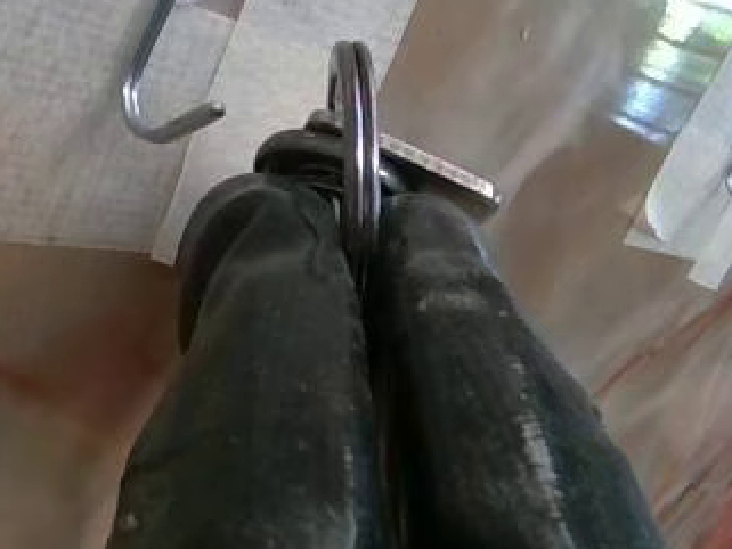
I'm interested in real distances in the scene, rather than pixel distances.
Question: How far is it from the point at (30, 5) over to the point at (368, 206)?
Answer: Close to 1.7 in.

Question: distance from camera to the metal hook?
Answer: Around 4.1 in.

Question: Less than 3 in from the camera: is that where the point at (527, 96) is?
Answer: no

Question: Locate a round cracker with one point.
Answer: I can't find the round cracker in this picture.

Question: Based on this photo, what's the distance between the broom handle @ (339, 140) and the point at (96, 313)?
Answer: I don't see the broom handle anywhere in the frame.

